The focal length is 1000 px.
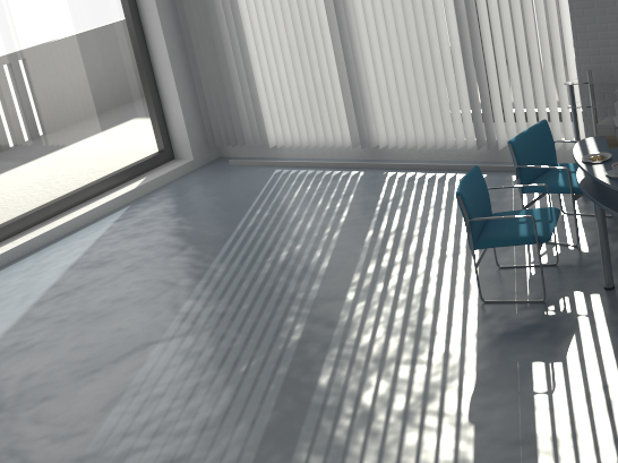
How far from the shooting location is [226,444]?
16.9ft

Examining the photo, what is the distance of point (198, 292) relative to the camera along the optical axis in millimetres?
7106

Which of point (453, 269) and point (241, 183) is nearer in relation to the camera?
point (453, 269)

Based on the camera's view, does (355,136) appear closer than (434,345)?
No

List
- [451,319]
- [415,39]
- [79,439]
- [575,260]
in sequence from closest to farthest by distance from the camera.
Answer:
1. [79,439]
2. [451,319]
3. [575,260]
4. [415,39]

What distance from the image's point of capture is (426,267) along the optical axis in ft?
22.0

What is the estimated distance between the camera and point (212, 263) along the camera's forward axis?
7.60 m

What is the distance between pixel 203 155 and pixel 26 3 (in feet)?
7.68

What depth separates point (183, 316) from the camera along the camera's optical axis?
6.77m

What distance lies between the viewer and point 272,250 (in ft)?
24.9

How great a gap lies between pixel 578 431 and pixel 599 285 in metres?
1.53

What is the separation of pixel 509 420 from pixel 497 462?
333mm

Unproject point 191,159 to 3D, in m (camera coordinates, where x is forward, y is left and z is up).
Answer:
(10.22, 1.18, 0.74)

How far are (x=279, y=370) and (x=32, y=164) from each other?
4.29 metres

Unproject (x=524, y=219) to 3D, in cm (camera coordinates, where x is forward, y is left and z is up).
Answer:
(605, -131, 7)

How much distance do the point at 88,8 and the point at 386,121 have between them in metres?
3.05

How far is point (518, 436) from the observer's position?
15.3 ft

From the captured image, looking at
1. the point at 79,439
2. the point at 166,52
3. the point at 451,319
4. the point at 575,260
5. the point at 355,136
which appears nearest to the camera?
the point at 79,439

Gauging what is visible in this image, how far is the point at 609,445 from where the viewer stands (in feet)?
14.6

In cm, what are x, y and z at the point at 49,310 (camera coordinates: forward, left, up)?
(737, 186, -56)

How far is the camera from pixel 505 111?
807 centimetres

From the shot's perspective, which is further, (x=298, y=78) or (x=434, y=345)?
(x=298, y=78)

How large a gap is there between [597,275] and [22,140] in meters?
5.31
